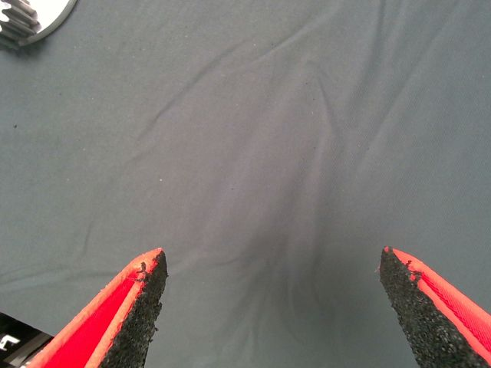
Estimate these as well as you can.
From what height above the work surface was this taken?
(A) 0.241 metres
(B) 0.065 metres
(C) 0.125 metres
A

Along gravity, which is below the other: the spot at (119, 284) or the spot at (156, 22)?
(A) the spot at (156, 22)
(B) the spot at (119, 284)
A

